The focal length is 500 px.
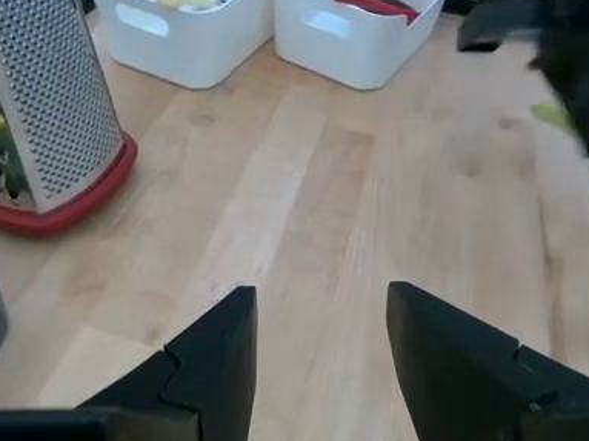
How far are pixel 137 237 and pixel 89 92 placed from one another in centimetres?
10.0

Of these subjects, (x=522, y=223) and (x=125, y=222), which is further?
(x=522, y=223)

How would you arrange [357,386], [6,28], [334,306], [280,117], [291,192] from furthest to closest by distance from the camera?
1. [280,117]
2. [291,192]
3. [334,306]
4. [357,386]
5. [6,28]

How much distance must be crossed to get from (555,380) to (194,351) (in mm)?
49

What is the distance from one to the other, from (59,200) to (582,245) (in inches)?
14.78

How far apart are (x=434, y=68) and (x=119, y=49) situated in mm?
324

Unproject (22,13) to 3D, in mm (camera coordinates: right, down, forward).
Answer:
(-140, -107, 246)

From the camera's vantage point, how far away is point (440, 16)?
0.617 m

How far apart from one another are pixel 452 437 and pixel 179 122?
392 mm

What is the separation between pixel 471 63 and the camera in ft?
1.798

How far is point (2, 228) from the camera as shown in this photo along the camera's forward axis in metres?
0.322

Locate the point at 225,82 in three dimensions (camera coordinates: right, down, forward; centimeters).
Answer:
(-6.8, -13.4, 47.9)

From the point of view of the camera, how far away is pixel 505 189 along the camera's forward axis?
0.414m

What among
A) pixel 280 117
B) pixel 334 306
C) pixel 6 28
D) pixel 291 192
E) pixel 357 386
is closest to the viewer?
pixel 6 28

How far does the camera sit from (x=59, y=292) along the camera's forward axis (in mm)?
304

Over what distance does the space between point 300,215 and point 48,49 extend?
19.7 cm

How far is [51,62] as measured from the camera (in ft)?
0.898

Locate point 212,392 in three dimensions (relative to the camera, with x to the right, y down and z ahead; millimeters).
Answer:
(-11, 22, 64)

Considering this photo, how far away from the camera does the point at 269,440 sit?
260 millimetres

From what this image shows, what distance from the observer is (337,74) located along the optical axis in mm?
480

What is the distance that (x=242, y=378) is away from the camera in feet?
0.273

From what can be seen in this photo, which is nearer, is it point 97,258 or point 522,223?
point 97,258

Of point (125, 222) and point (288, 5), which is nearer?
point (125, 222)
